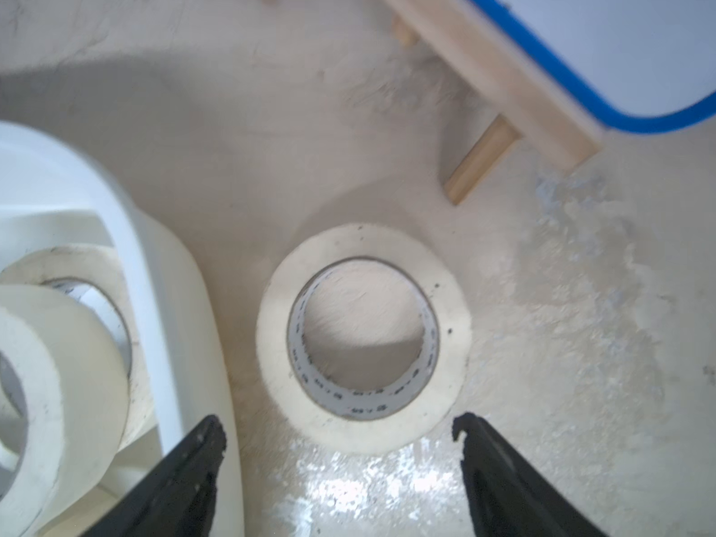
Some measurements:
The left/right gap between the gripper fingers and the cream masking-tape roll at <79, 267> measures 15.1 cm left.
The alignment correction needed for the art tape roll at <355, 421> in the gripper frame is 0.5 cm right and 5.4 cm down.
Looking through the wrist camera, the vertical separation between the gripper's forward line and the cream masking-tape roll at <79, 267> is 1.0 cm up.
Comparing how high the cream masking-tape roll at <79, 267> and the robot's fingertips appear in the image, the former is higher.
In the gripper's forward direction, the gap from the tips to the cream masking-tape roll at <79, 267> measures 8.9 cm.
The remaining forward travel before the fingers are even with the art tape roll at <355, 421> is 4.8 cm.
